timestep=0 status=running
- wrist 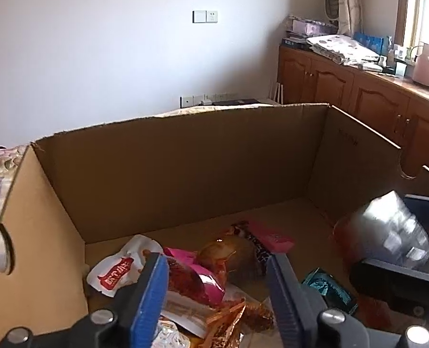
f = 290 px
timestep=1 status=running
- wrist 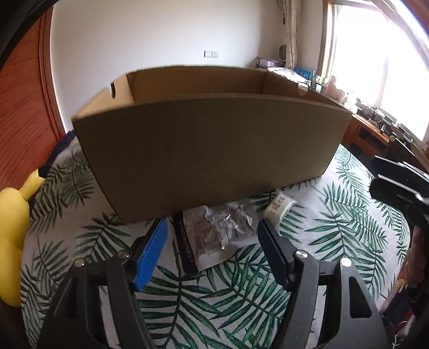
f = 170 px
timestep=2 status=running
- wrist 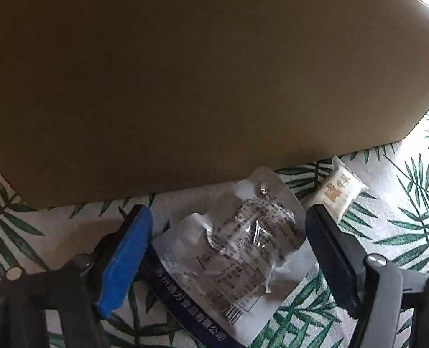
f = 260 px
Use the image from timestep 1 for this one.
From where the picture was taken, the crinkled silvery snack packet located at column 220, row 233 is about 5.5 in away.
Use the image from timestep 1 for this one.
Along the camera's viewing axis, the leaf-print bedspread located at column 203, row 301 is 4.3 in out.
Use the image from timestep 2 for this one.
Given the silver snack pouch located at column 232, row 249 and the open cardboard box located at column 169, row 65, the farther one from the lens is the silver snack pouch.
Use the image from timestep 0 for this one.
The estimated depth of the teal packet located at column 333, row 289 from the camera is 8.9 in.
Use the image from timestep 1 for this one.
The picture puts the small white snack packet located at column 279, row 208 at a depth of 6.5 in.
